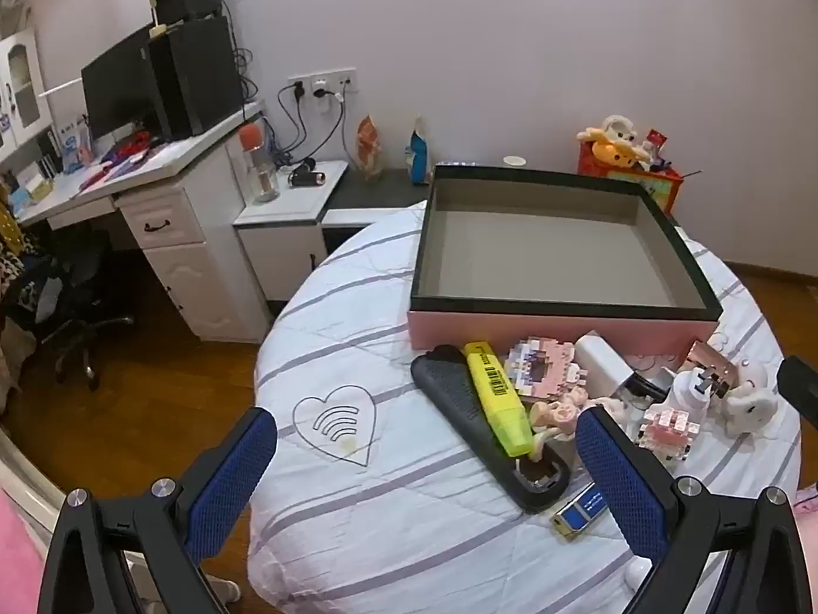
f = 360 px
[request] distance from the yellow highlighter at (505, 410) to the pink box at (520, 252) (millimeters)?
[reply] 209 millimeters
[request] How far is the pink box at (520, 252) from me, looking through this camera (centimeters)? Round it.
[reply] 38 centimeters
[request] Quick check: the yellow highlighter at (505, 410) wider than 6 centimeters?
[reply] no
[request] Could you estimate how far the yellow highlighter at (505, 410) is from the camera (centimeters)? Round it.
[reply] 22 centimeters
